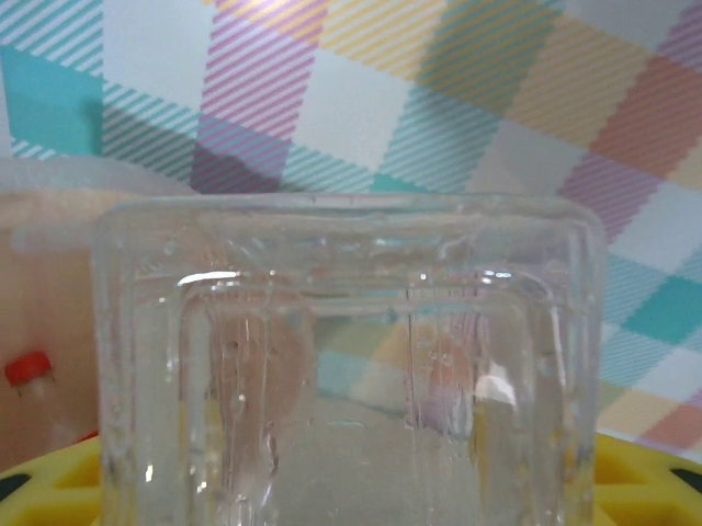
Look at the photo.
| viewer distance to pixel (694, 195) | 42 centimetres. |
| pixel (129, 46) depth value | 36 centimetres. |
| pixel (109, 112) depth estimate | 40 centimetres. |
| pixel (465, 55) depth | 36 centimetres. |
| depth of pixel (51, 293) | 34 centimetres. |
